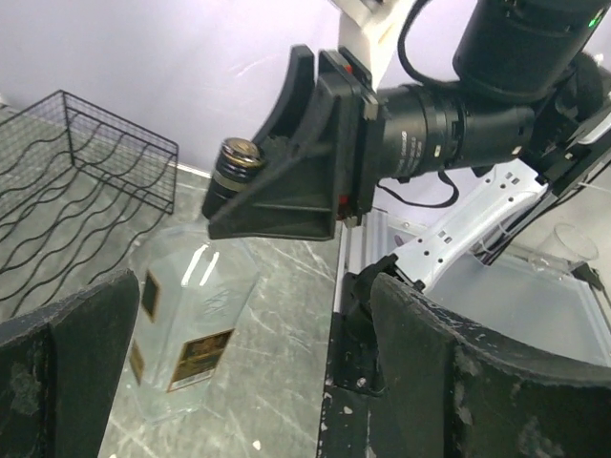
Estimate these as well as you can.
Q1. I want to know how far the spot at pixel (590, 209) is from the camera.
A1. 85.1cm

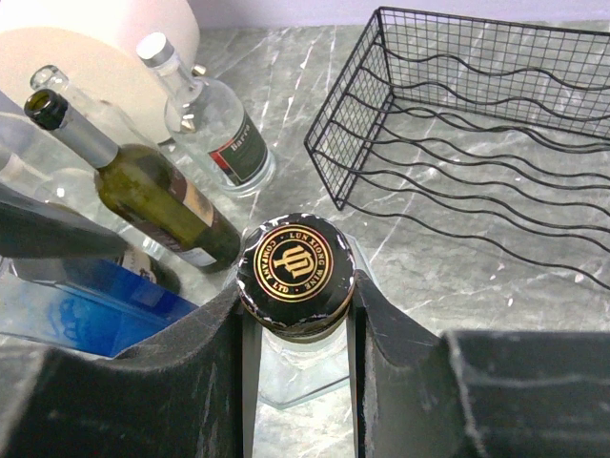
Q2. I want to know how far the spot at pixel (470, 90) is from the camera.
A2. 55.9cm

